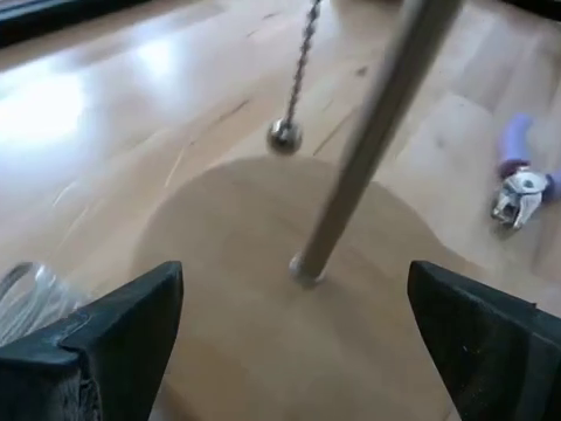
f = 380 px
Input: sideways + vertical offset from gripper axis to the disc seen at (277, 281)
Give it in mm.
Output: Left 5 mm; down 43 mm.
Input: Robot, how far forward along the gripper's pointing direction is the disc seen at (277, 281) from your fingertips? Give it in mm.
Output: 74 mm.
